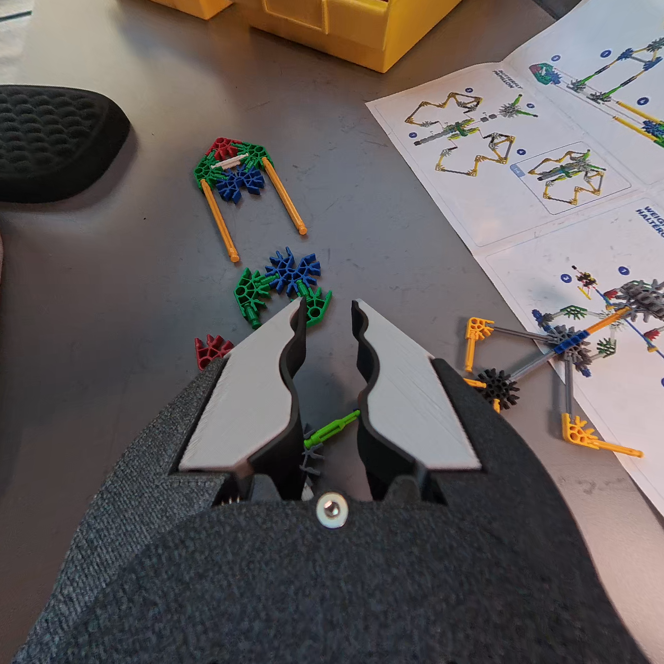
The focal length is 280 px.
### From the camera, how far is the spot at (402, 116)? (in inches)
9.9 inches.

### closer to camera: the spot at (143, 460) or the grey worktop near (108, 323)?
The spot at (143, 460).

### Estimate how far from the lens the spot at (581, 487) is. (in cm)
14.0 centimeters.

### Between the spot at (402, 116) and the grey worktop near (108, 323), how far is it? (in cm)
29.4 centimeters.

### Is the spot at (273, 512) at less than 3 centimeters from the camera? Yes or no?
No.

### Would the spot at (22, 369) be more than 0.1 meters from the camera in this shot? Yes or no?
Yes.

